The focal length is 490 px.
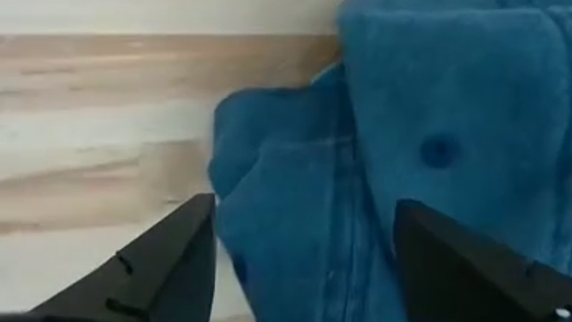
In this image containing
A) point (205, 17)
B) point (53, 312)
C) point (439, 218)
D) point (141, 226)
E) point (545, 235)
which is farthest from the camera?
point (141, 226)

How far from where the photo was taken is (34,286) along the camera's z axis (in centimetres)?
22.9

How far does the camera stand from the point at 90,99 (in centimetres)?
18.0

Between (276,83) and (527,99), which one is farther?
(276,83)

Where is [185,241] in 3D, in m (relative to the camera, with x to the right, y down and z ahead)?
(-0.017, 0.013, 0.081)

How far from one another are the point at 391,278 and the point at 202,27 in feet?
0.351

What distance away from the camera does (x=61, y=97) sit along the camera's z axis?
6.94 inches

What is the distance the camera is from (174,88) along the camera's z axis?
0.612 ft

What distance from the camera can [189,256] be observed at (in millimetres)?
78

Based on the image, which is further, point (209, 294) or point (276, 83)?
point (276, 83)

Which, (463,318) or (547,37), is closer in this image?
(463,318)

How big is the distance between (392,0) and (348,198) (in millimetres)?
64

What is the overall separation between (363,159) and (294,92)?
4.3 cm

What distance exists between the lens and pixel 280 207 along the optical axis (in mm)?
152

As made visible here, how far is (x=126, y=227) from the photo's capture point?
0.222 meters

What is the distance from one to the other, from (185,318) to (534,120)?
0.101 metres

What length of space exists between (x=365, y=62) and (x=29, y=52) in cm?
11.4

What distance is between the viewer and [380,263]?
0.474ft

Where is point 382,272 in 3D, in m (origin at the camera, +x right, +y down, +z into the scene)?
(0.027, 0.032, 0.144)

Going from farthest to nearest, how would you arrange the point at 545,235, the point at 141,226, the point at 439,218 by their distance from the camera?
the point at 141,226, the point at 545,235, the point at 439,218

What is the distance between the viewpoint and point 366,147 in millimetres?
137

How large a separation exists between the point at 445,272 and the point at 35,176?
0.168 meters

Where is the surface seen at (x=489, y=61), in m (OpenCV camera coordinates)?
(0.054, -0.027, 0.132)
